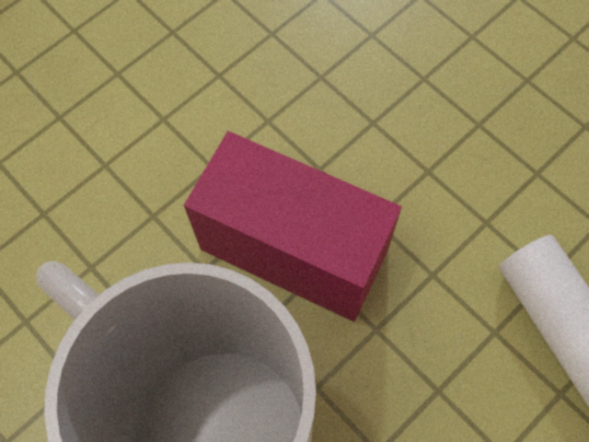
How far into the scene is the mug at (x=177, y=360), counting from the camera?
0.283m

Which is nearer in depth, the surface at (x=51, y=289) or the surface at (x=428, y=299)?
The surface at (x=51, y=289)

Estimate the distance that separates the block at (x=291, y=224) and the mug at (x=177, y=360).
0.070m

